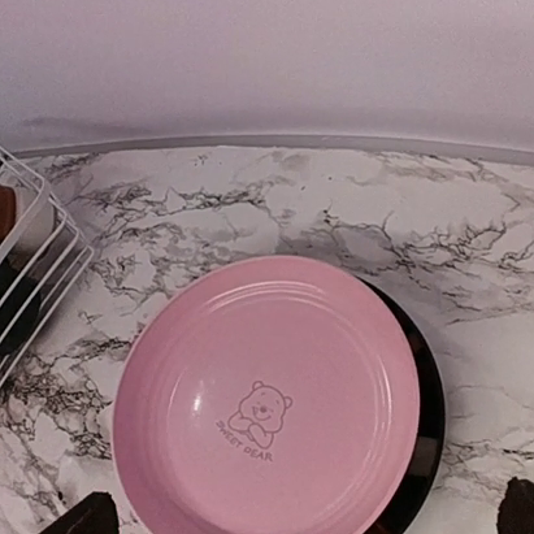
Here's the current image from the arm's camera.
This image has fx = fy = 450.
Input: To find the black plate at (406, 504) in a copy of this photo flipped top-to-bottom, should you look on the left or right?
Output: Right
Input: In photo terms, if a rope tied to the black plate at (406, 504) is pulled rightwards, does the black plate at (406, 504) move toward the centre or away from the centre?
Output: Away from the centre
